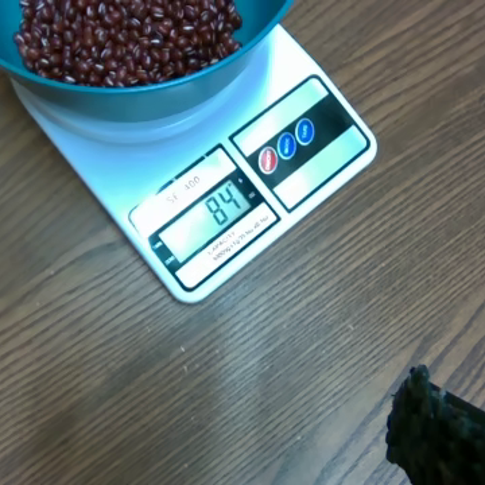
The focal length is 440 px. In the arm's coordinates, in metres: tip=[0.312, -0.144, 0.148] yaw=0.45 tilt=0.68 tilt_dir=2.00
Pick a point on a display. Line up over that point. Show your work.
Display: at (222, 206)
Where the gripper would land: (187, 363)
Error right in the picture ≈ 0.019 m
Error up in the picture ≈ 0.086 m
Picture right, in the arm's axes = (cos(yaw), sin(yaw)) = (cos(0.45), sin(0.45)) = (0.900, 0.435)
Picture up, in the arm's axes = (-sin(yaw), cos(yaw)) = (-0.435, 0.900)
Move = error right · picture right + error up · picture up = 0.019 · (0.900, 0.435) + 0.086 · (-0.435, 0.900) = (-0.020, 0.086) m
Target = tip + move = (0.312, -0.144) + (-0.020, 0.086) = (0.292, -0.058) m
Distance to move = √((-0.020)² + 0.086²) = 0.088 m
Already lined up (within 0.02 m)? 0.088 ≥ 0.02, so no
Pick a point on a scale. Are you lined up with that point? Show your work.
Scale: at (208, 177)
Where the gripper would land: (187, 363)
Error right in the picture ≈ 0.011 m
Error up in the picture ≈ 0.103 m
Picture right, in the arm's axes = (cos(yaw), sin(yaw)) = (cos(0.45), sin(0.45)) = (0.900, 0.435)
Picture up, in the arm's axes = (-sin(yaw), cos(yaw)) = (-0.435, 0.900)
Move = error right · picture right + error up · picture up = 0.011 · (0.900, 0.435) + 0.103 · (-0.435, 0.900) = (-0.035, 0.097) m
Target = tip + move = (0.312, -0.144) + (-0.035, 0.097) = (0.277, -0.047) m
Distance to move = √((-0.035)² + 0.097²) = 0.103 m
Lined up (within 0.02 m)? 0.103 ≥ 0.02, so no
